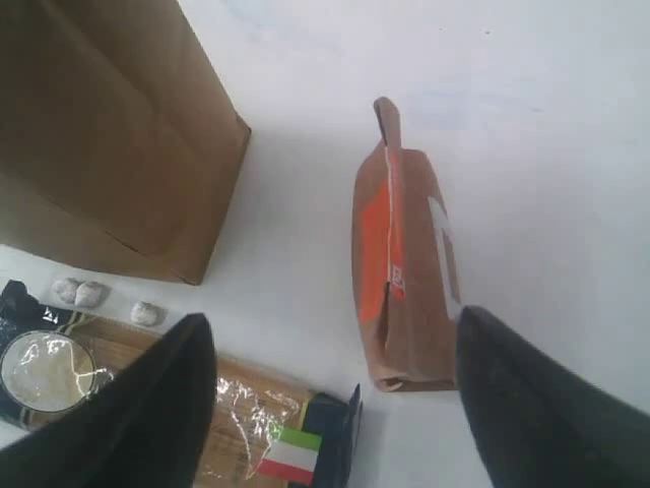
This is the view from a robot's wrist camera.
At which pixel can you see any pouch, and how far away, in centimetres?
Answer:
column 405, row 264, 21.1 centimeters
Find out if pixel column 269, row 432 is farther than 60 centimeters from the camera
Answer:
No.
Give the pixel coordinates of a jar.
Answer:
Not in frame.
